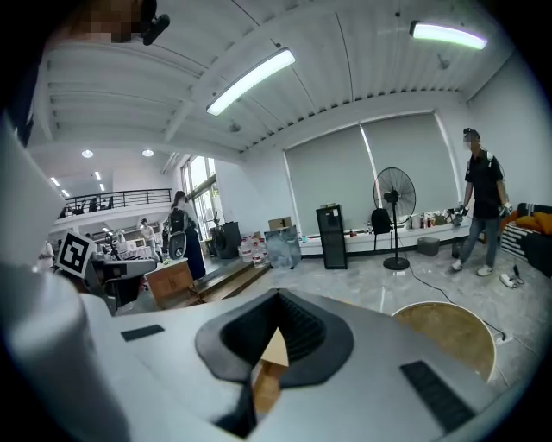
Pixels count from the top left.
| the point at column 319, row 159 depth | 2.61 meters |
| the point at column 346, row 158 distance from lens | 2.35 meters |
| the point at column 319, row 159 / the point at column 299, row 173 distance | 0.55 meters |
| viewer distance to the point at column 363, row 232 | 2.39 meters |
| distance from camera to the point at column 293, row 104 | 1.82 meters |
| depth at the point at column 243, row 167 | 3.41 meters |
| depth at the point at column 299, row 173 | 2.88 meters |
